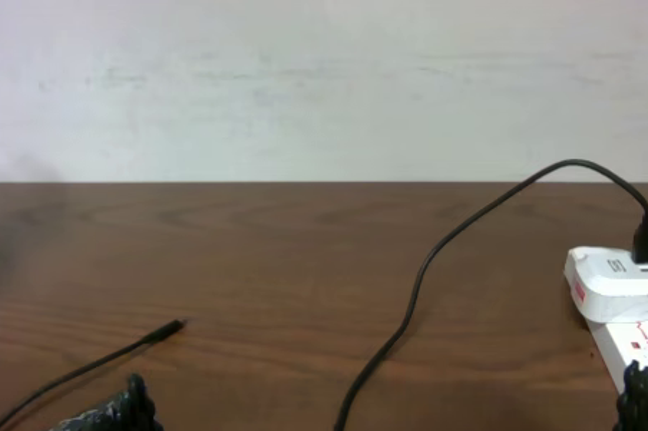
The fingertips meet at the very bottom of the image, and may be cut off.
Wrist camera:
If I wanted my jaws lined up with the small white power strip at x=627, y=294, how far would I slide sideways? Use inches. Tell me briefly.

Should be 6.5 inches to the right.

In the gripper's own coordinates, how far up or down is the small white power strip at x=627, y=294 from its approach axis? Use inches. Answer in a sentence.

The gripper should go 3.2 inches down.

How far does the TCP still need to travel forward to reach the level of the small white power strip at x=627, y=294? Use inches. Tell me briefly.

About 8.0 inches along the axis.

